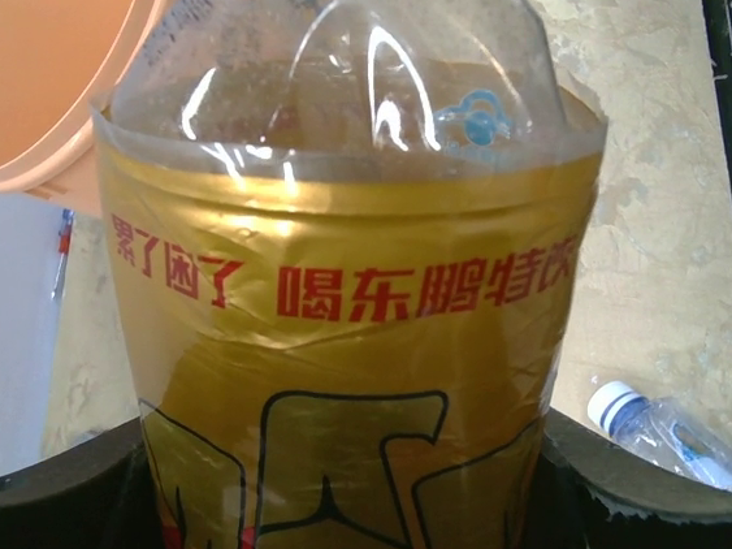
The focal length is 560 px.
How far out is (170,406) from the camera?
76 millimetres

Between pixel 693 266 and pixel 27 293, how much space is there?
0.71 meters

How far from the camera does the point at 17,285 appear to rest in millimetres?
681

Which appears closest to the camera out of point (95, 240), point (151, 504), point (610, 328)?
point (151, 504)

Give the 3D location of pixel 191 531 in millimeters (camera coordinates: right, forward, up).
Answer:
(-25, 80, -37)

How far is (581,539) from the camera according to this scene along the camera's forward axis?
0.07 metres

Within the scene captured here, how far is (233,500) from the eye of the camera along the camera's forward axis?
0.07m

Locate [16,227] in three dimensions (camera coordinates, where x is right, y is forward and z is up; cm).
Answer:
(-42.3, 68.9, 5.7)

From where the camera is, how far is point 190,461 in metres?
0.08

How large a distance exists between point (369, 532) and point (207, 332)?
34 mm

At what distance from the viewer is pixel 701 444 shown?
0.32 meters

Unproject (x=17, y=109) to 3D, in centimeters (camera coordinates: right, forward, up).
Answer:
(-27.2, 44.5, 12.8)

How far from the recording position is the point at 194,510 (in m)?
0.08

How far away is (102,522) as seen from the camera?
0.229ft

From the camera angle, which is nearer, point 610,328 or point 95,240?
point 610,328

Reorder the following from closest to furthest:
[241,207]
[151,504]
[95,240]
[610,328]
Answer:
[241,207] → [151,504] → [610,328] → [95,240]

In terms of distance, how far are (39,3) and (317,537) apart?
52.1 cm

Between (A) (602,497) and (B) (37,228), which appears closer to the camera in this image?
(A) (602,497)

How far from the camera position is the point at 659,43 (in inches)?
16.08

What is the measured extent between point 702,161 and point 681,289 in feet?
0.30

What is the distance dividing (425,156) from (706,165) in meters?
0.39

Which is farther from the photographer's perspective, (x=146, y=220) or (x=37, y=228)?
(x=37, y=228)

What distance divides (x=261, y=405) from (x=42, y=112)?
0.49 meters
